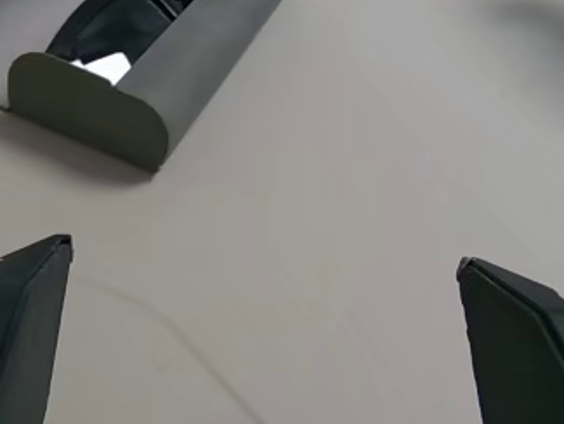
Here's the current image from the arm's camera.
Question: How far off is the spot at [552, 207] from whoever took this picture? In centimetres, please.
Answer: 27.6 centimetres

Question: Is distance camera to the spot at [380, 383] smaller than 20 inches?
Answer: yes

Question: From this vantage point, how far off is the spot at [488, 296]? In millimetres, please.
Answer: 119 millimetres

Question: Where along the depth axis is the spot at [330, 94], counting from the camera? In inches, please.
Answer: 11.3 inches

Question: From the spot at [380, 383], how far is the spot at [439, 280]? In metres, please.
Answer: 0.050 metres

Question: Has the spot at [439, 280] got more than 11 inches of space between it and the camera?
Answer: no

